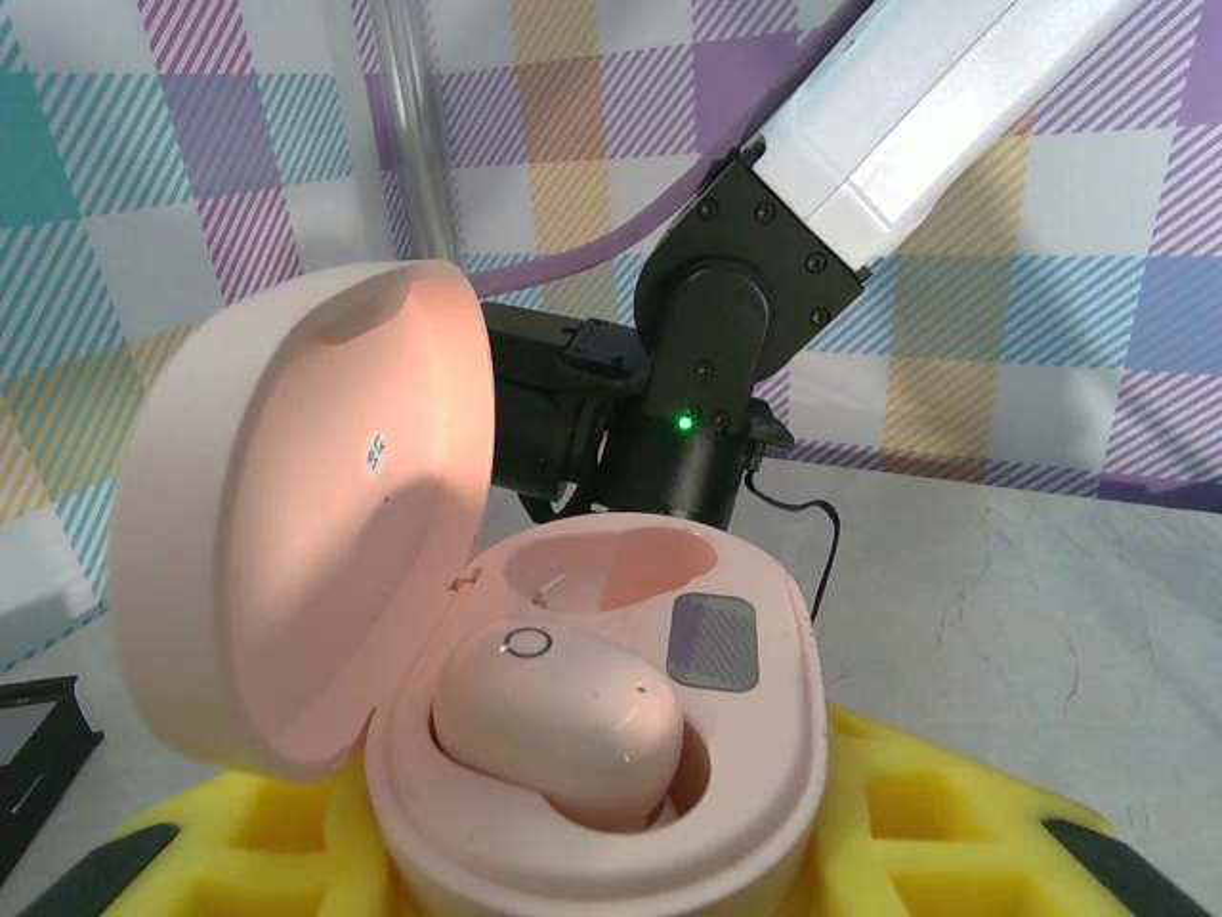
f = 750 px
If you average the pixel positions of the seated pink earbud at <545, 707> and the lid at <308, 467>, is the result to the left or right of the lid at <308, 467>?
right
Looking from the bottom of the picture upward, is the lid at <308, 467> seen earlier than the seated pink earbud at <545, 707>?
no
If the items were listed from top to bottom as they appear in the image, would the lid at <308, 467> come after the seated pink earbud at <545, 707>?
no
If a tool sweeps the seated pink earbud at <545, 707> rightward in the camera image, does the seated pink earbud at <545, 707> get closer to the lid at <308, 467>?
no
